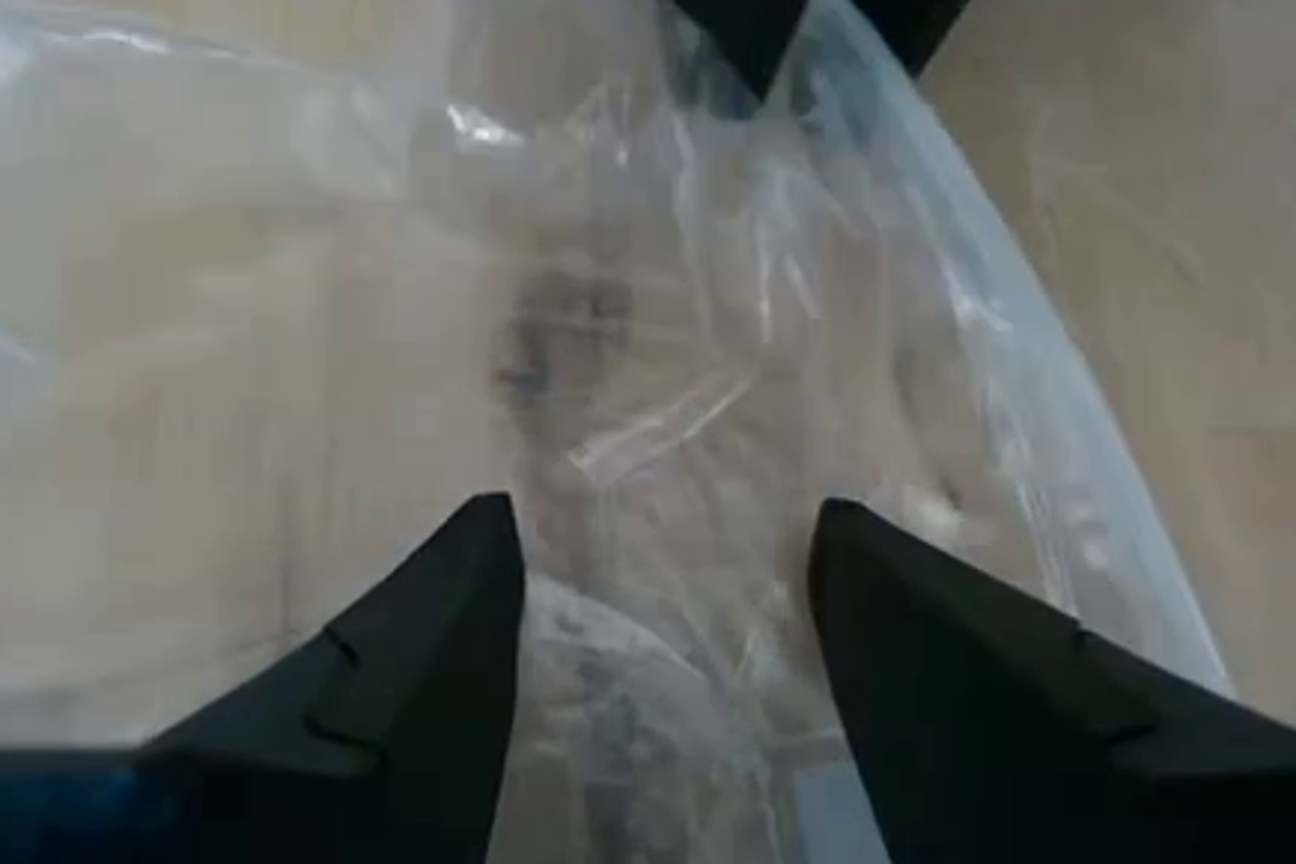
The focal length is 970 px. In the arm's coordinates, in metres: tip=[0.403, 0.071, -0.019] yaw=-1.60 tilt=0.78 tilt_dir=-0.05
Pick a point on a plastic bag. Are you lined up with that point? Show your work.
Plastic bag: at (123, 302)
Going straight down, the gripper lands at: (674, 557)
Gap right in the picture ≈ -0.065 m
Gap up in the picture ≈ 0.028 m
Picture right, in the arm's axes = (cos(yaw), sin(yaw)) = (cos(-1.60), sin(-1.60)) = (-0.029, -1.000)
Picture up, in the arm's axes = (-sin(yaw), cos(yaw)) = (1.000, -0.029)
Move = gap right * picture right + gap up * picture up = -0.065 * (-0.029, -1.000) + 0.028 * (1.000, -0.029) = (0.030, 0.064) m
Target = tip + move = (0.403, 0.071) + (0.030, 0.064) = (0.433, 0.135) m
Length of the move = sqrt(0.030^2 + 0.064^2) = 0.071 m
Lined up (within 0.02 m)? 0.071 >= 0.02, so no
